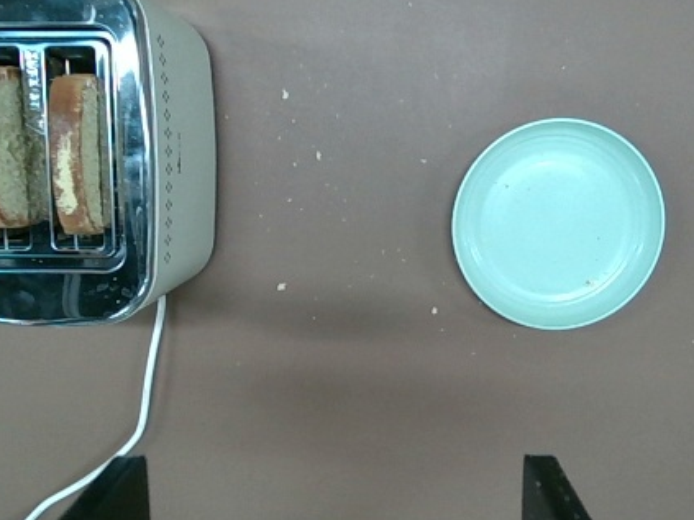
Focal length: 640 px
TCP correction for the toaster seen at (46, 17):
Left: 8.3 inches, up: 7.1 inches.
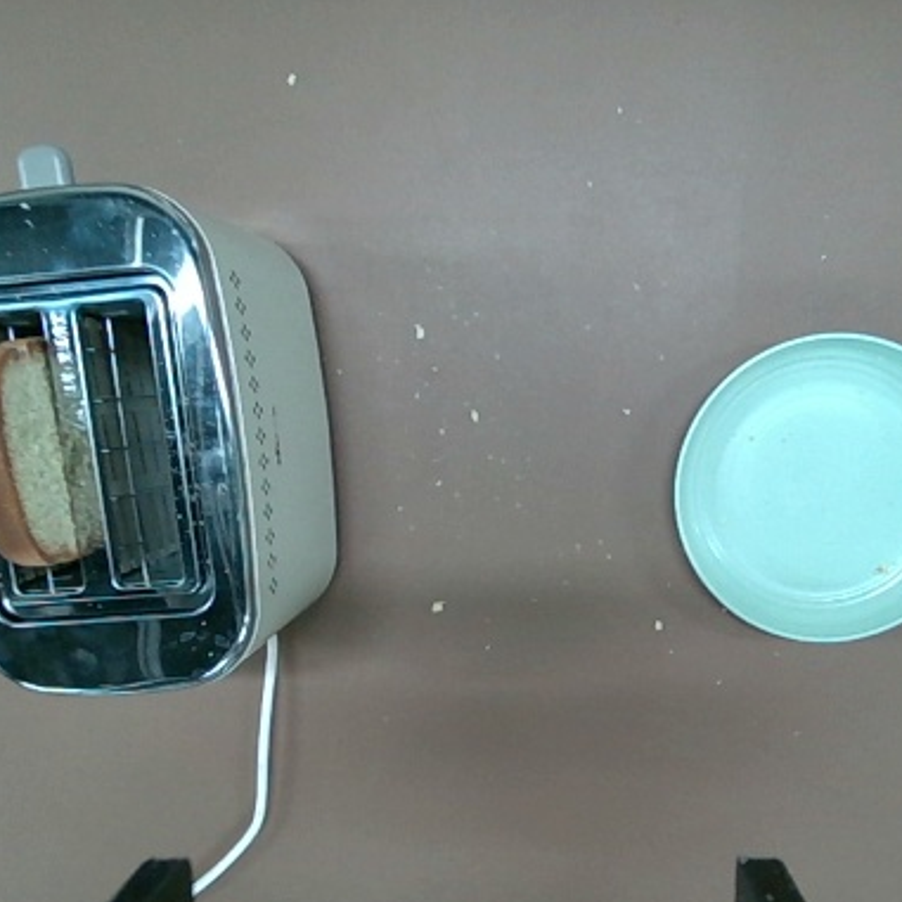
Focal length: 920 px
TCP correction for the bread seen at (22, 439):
Left: 8.5 inches, up: 3.2 inches.
